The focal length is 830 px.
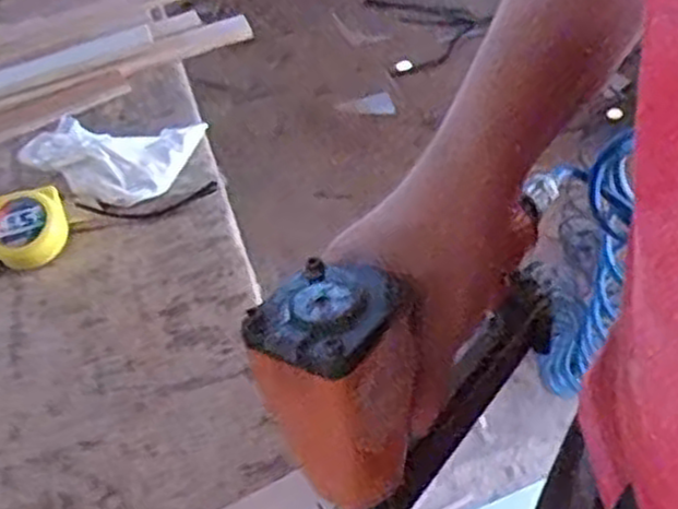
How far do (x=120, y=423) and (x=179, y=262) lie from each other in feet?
0.52

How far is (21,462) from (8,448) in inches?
0.70

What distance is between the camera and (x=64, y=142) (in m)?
0.75

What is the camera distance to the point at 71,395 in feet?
2.01

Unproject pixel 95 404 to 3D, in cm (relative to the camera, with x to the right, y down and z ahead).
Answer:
(-17.4, 10.8, 60.4)

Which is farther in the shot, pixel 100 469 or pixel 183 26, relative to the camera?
pixel 183 26

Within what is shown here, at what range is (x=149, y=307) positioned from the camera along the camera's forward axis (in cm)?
66.3

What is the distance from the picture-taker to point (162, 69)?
0.91 m

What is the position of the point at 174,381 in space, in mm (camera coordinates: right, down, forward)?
(-119, 92, 610)

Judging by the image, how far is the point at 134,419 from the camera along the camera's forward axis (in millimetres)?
592

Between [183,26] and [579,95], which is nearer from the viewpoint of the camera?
[579,95]

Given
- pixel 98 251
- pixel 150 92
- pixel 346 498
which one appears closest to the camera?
pixel 346 498

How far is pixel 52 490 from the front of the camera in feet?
1.84

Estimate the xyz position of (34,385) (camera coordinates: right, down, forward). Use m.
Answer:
(-0.224, 0.096, 0.624)

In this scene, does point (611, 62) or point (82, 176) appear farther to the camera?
point (82, 176)

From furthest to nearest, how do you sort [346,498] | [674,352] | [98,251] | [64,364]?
[98,251], [64,364], [346,498], [674,352]

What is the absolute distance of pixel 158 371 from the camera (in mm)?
616

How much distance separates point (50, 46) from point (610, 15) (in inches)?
27.04

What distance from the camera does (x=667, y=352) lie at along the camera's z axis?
283mm

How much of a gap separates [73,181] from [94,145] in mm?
37

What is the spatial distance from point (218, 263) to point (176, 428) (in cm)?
16.0

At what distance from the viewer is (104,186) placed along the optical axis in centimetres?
74.6

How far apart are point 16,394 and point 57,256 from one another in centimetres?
13.0
